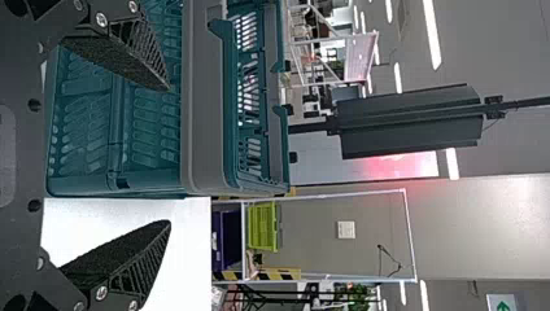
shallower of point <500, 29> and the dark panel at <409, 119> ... dark panel at <409, 119>
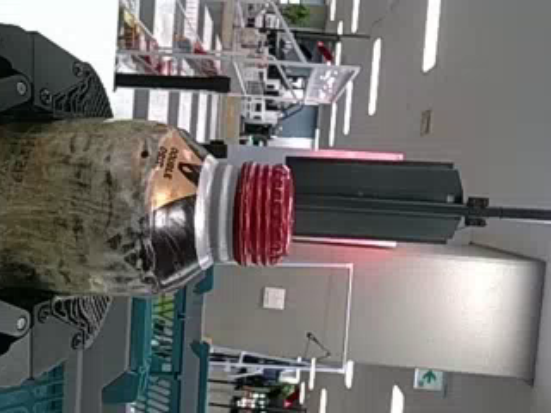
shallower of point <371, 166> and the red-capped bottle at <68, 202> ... red-capped bottle at <68, 202>
